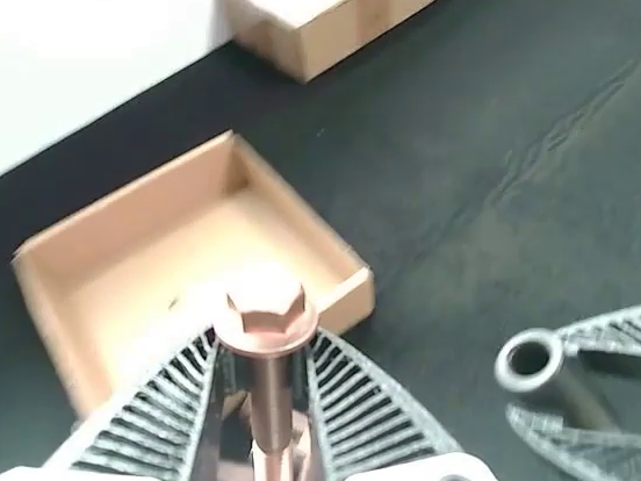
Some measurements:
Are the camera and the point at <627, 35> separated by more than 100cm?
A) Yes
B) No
B) No
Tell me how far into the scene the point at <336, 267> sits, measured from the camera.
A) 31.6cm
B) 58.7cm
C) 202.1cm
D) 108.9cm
A) 31.6cm
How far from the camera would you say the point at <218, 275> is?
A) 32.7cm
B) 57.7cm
A) 32.7cm
